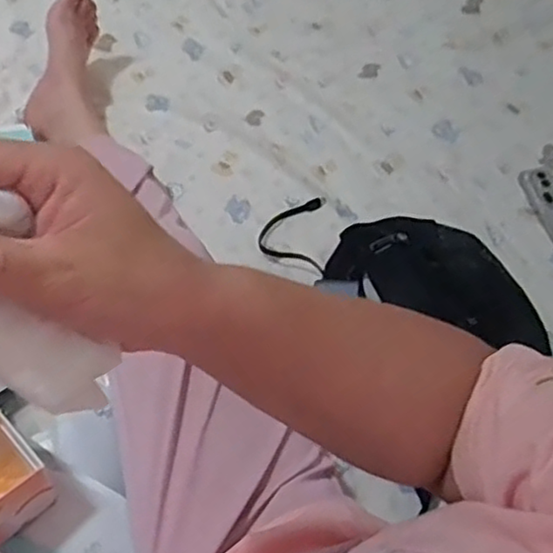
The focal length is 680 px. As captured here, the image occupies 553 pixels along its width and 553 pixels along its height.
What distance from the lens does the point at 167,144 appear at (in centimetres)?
92.1

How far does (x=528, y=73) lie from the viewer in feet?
3.438

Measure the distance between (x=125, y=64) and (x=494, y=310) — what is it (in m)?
0.651

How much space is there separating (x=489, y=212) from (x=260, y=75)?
38.6cm

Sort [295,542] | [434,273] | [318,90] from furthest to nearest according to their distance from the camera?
[318,90] > [434,273] > [295,542]

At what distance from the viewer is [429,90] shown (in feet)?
3.221

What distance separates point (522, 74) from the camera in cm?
104.6

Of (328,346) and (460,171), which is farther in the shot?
(460,171)

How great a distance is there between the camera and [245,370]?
30.2cm

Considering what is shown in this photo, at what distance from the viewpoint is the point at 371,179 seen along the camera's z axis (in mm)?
884

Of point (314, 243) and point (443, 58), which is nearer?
point (314, 243)

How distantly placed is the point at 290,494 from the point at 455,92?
2.186ft

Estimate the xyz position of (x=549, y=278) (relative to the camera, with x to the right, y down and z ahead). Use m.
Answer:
(0.321, 0.004, 0.812)

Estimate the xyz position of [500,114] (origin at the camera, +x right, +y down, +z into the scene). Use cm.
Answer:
(31.1, -22.4, 97.9)

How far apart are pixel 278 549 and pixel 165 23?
865mm

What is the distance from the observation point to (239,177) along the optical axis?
34.92 inches

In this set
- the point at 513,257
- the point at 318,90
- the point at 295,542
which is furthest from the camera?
the point at 318,90

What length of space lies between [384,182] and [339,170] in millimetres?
60

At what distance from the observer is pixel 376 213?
0.867 m

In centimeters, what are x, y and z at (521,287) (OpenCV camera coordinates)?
(27.7, 1.3, 78.2)

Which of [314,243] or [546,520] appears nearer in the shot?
[546,520]

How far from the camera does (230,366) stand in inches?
11.89

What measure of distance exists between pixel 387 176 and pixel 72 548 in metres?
0.572
